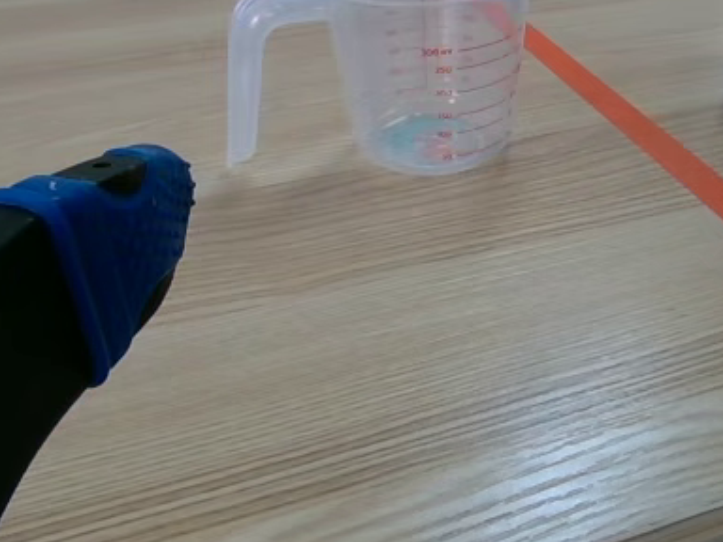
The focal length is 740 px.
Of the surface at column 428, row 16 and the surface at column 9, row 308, the surface at column 428, row 16 is lower.
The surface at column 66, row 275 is 12.5 cm above the table.
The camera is 18.0 cm above the table.
